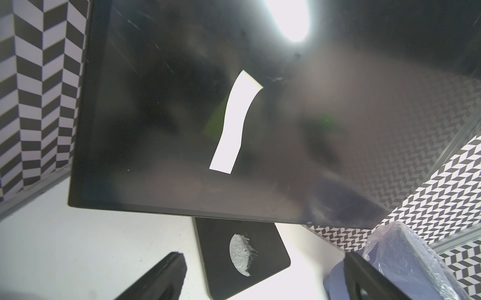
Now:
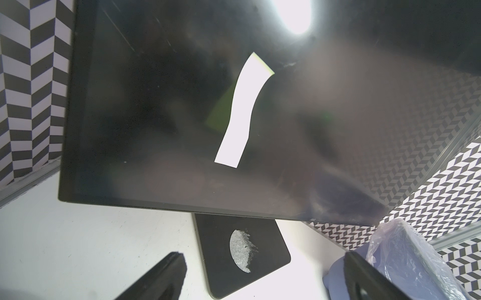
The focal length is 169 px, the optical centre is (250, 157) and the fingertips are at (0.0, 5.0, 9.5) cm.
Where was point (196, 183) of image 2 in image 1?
[194, 189]
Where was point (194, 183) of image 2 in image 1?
[192, 189]
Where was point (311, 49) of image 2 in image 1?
[297, 64]
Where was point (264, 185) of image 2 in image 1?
[260, 189]
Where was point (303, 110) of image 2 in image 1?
[303, 114]
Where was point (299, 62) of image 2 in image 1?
[286, 76]
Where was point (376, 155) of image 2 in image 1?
[375, 158]
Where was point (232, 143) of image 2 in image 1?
[226, 150]
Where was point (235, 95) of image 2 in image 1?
[227, 108]
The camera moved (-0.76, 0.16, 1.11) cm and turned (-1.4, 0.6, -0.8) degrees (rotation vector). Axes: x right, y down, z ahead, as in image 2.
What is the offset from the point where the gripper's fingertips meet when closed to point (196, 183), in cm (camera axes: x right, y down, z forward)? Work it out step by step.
In image 1: (194, 189)
Lens distortion: small
With the camera's turn undone = (194, 189) rotated by (1.4, -0.6, 0.8) degrees = (192, 184)
Shift in x = 192 - 196 = -4 px, too small to triangulate
Estimated depth: about 16.0 cm
Right of the camera = (x - centre x) * depth / focal length = (196 - 250) * 16.0 / 169 = -5.1 cm
Down from the camera = (y - centre y) * depth / focal length = (183 - 157) * 16.0 / 169 = 2.5 cm
Offset = (right, down, depth) - fingertips = (-5.1, 2.5, 16.0) - (0.0, 5.0, 9.5) = (-5.1, -2.5, 6.5) cm
Is that point where the fingertips would close? no
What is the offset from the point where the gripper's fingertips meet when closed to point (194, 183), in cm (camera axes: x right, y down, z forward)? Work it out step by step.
In image 1: (192, 189)
Lens distortion: small
With the camera's turn undone = (192, 189) rotated by (1.4, -0.6, 0.8) degrees = (190, 184)
Shift in x = 190 - 194 = -4 px, too small to triangulate
Estimated depth: about 15.9 cm
Right of the camera = (x - centre x) * depth / focal length = (194 - 250) * 15.9 / 169 = -5.3 cm
Down from the camera = (y - centre y) * depth / focal length = (183 - 157) * 15.9 / 169 = 2.4 cm
Offset = (right, down, depth) - fingertips = (-5.3, 2.4, 15.9) - (0.0, 5.0, 9.5) = (-5.3, -2.6, 6.4) cm
Is that point where the fingertips would close? no
